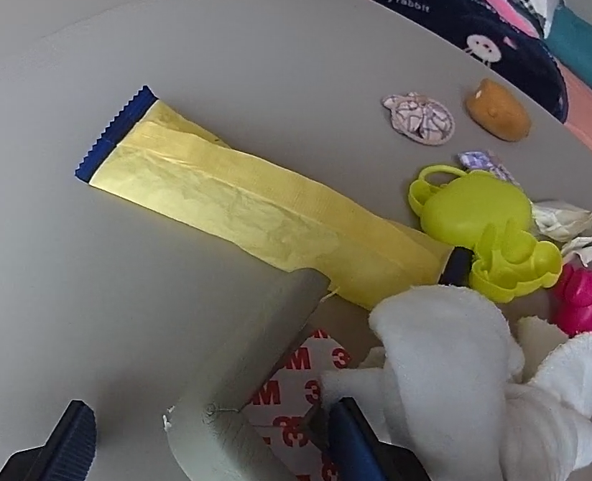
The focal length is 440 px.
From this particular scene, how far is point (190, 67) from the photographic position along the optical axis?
0.22 metres

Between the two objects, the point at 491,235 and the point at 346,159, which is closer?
the point at 491,235

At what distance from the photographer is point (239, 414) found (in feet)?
0.29

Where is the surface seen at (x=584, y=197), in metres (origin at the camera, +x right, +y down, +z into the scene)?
(0.210, -0.039, 0.271)

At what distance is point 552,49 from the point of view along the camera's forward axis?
1437mm

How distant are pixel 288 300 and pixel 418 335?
1.37 inches

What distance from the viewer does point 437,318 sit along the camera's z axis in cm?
10.4

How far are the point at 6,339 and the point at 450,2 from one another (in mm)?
589

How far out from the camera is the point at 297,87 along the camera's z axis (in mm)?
232

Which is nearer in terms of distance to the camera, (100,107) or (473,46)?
(100,107)

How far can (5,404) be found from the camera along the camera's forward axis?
0.10 m

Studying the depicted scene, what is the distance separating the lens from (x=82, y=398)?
0.11 meters

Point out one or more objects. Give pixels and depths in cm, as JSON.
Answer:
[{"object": "long yellow wrapper", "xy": [248, 197], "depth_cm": 14.8}, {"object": "grey L-shaped foam corner guard", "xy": [256, 463], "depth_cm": 8.1}]

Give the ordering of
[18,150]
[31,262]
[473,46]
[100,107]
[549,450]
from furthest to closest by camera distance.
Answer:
1. [473,46]
2. [100,107]
3. [18,150]
4. [31,262]
5. [549,450]

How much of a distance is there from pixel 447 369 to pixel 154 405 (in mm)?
81

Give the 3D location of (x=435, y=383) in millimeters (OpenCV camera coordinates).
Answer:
(33, 31, 95)

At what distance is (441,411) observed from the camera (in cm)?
9.2

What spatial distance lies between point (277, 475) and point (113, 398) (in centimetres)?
6.0
